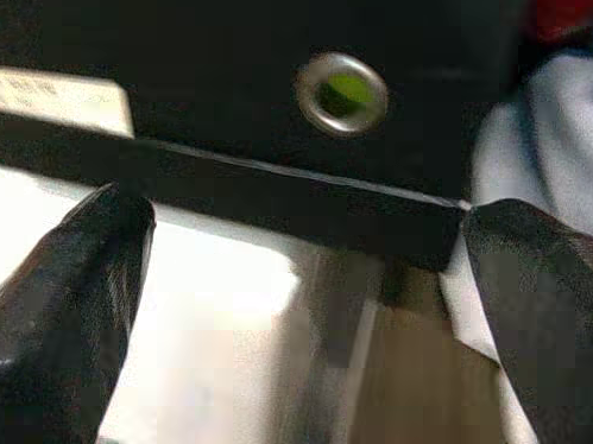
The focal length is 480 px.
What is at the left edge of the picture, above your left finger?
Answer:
A pale label
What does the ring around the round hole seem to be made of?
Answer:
It seems to be made of shiny, silvery metal.
How much further from the lens than the spot at (109, 254) is the spot at (212, 253) in mm? A rough figure will do.
Answer:
122
The black box located at (247, 18) — depth in mm? A rough figure will do.
Answer:
139
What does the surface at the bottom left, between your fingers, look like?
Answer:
Pale and shiny, with bright glare
